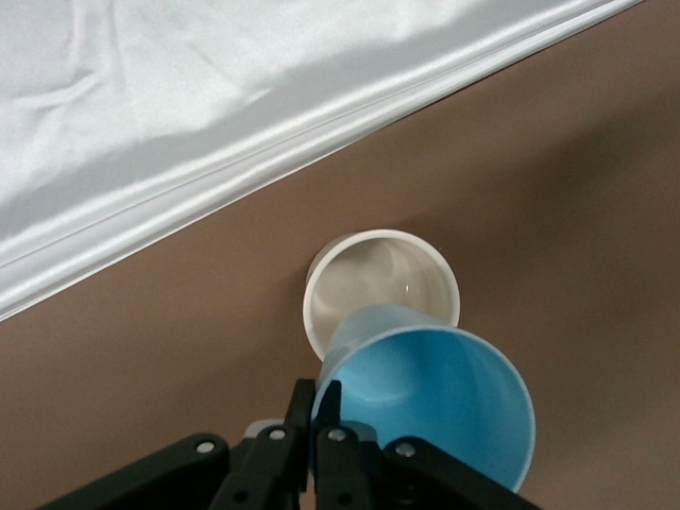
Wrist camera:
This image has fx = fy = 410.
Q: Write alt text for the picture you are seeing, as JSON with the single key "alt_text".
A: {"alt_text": "A black gripper at the rim of a blue cup, beside a white cup on a brown surface with white satiny fabric in the corner"}
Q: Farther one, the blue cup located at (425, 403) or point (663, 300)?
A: point (663, 300)
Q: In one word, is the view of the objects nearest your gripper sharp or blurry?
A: Sharp
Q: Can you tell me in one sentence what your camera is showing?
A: A black gripper is at the rim of a blue cup that partly overlaps a white cup on a brown surface, with shiny white fabric across the upper left.
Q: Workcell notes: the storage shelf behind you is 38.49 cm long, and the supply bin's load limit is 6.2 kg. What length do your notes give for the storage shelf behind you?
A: The storage shelf is 38.49 cm long.
